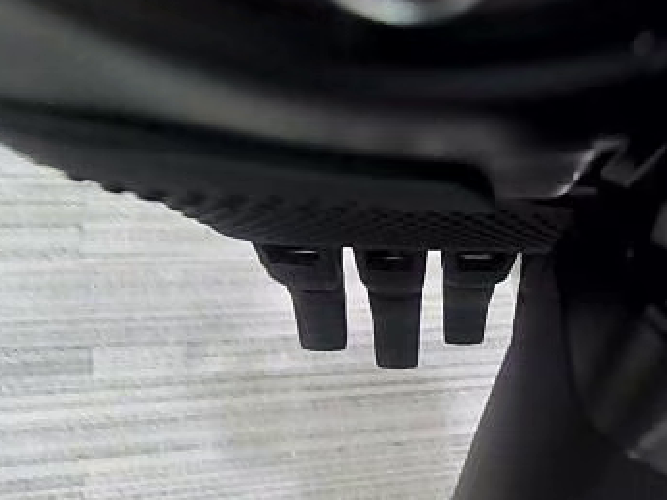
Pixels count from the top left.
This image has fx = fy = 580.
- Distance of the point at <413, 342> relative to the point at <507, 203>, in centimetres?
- Best guess: 15.9 centimetres.
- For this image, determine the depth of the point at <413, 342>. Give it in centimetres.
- 21.7 centimetres, roughly.
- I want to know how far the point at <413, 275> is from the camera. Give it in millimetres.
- The point at <413, 275> sits about 127 millimetres away.
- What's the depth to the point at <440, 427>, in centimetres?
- The camera is 55.6 centimetres from the point at <440, 427>.
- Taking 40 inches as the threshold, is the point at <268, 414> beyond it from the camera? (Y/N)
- N
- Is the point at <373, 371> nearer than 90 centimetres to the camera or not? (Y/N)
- Y
